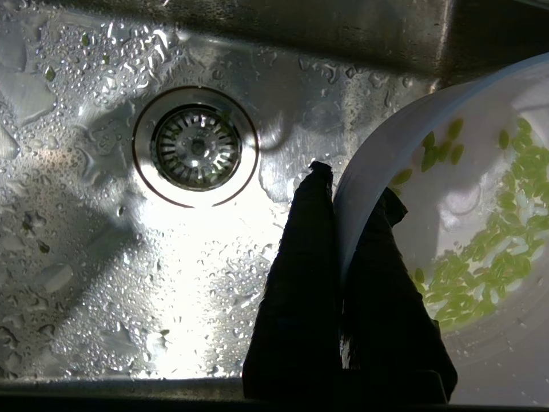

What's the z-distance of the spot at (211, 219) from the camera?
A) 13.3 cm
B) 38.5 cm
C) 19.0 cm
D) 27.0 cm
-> B) 38.5 cm
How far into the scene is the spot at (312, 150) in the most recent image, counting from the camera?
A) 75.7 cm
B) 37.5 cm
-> B) 37.5 cm
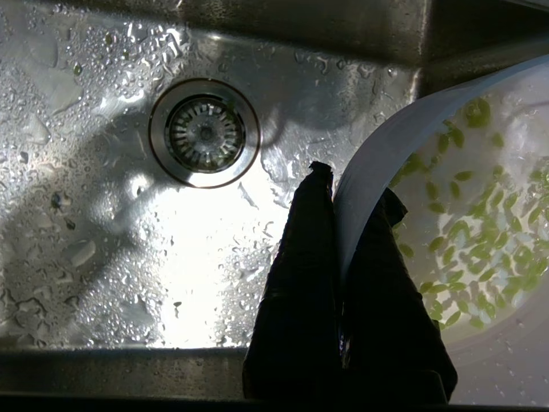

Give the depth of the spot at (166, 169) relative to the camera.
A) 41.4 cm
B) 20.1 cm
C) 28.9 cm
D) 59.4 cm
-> A) 41.4 cm
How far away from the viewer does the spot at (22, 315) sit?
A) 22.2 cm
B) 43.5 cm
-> B) 43.5 cm
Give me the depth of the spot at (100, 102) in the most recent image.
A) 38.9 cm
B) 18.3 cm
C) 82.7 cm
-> A) 38.9 cm
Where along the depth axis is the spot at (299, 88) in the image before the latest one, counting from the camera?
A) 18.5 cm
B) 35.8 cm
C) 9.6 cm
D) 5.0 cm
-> B) 35.8 cm
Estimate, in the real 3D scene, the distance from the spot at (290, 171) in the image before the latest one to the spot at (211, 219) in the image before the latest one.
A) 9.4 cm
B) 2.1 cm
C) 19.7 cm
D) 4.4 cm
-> A) 9.4 cm
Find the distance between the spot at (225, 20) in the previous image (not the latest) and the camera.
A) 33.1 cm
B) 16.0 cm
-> A) 33.1 cm
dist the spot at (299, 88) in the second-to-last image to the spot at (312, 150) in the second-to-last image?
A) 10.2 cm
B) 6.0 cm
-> B) 6.0 cm
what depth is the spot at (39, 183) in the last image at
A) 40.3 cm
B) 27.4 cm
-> A) 40.3 cm
